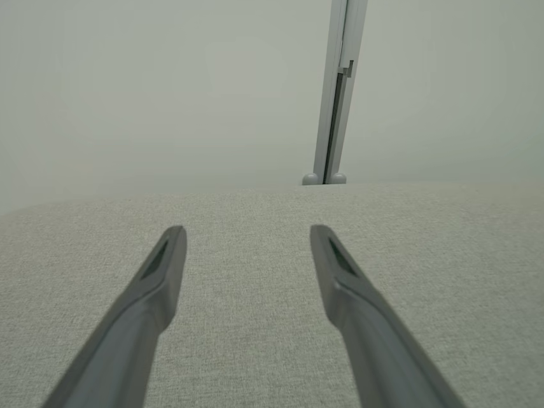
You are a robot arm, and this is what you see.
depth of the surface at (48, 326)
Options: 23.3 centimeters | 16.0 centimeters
23.3 centimeters
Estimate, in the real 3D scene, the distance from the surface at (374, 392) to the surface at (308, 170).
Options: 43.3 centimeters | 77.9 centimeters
77.9 centimeters
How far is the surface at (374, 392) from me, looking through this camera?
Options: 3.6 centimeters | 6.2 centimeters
6.2 centimeters
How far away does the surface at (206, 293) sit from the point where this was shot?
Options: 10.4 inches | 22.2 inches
10.4 inches
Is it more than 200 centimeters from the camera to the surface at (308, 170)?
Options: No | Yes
No
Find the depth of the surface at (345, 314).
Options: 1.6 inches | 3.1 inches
3.1 inches
